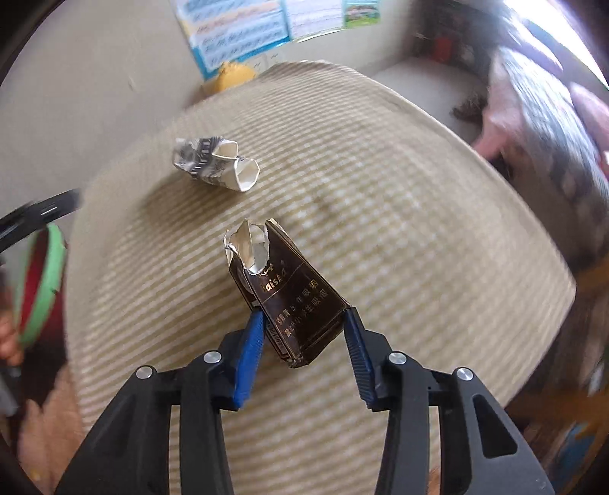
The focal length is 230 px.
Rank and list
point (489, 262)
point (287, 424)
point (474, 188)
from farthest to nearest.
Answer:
1. point (474, 188)
2. point (489, 262)
3. point (287, 424)

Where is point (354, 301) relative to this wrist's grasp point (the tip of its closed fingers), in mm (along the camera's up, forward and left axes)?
(10, 5, -28)

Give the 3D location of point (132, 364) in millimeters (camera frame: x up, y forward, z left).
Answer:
(-83, 129, 132)

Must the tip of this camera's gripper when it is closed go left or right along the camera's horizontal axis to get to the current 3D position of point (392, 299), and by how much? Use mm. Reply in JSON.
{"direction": "right", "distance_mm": 51}

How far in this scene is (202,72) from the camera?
0.472m

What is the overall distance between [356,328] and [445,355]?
0.223 feet

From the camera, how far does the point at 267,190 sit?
6.94 inches

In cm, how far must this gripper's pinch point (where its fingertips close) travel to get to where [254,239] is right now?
5.6

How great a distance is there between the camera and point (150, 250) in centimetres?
16.8

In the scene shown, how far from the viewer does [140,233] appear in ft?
0.584

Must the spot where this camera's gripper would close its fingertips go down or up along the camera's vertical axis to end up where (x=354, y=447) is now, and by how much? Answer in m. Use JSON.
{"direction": "down", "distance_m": 0.071}

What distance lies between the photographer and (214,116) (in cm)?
24.3

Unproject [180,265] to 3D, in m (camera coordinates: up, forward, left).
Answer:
(-0.007, 0.158, 0.093)

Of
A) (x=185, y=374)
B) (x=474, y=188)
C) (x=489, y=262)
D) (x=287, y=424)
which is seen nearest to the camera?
(x=185, y=374)

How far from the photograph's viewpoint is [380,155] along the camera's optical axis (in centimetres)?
18.1

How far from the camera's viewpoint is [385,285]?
0.136 m

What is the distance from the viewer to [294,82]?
25.7 centimetres

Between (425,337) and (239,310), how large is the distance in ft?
0.376

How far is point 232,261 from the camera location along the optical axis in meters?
0.127

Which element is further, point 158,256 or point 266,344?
point 158,256

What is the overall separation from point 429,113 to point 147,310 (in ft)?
4.302

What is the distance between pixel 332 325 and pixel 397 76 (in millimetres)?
1649

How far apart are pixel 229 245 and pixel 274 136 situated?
0.443 feet

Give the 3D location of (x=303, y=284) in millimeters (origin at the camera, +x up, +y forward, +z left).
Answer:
(-15, 123, 0)

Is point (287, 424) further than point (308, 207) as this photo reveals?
No

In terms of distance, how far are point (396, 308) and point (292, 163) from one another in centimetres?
13.9

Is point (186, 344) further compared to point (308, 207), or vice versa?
point (308, 207)
